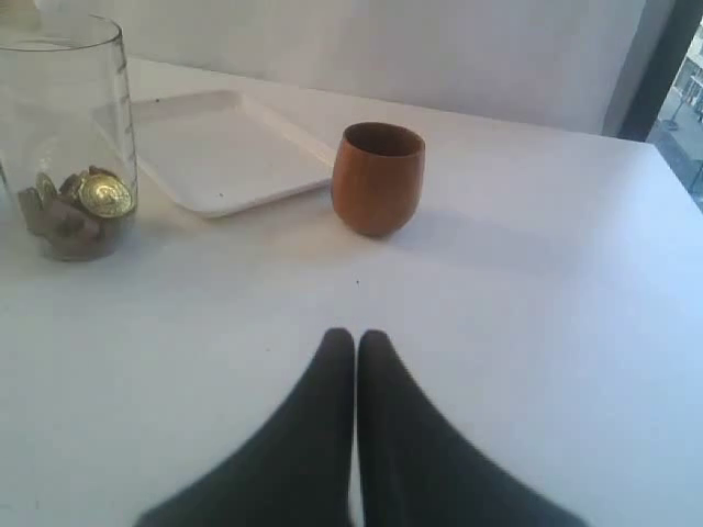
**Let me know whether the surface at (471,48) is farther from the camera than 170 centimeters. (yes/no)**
No.

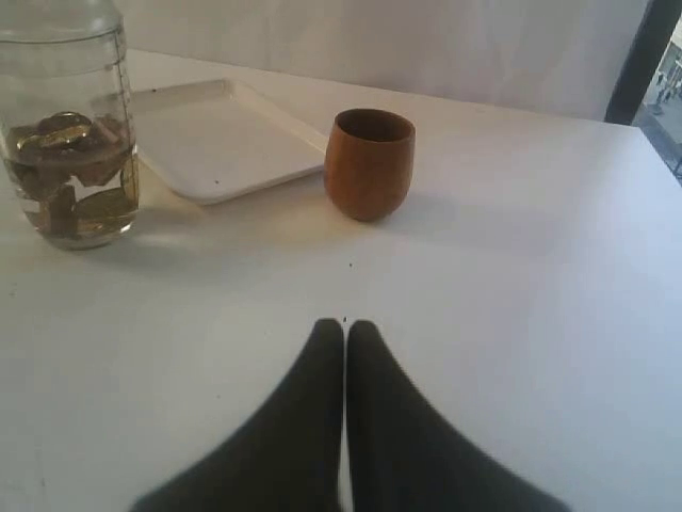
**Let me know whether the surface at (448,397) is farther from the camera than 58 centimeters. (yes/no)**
No.

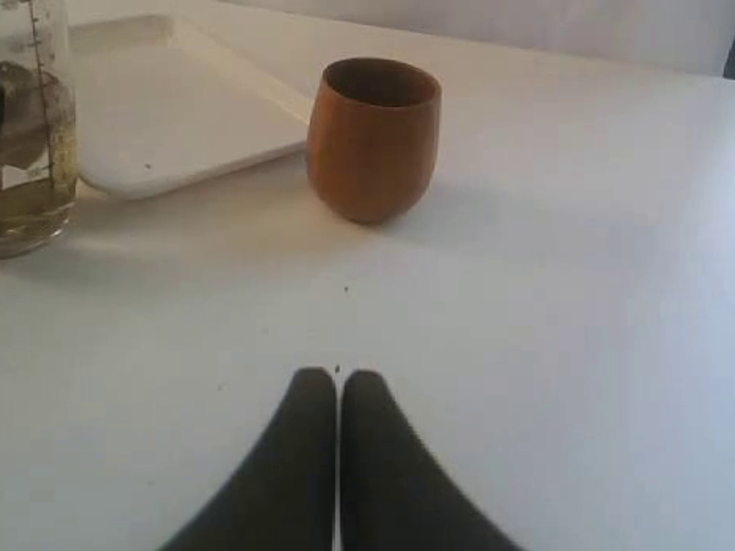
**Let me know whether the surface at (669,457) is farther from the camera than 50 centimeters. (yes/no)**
No.

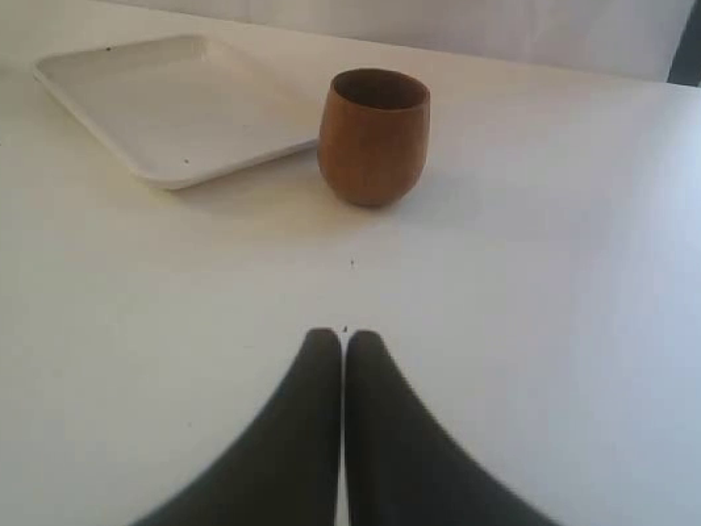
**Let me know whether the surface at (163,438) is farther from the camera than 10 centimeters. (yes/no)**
Yes.

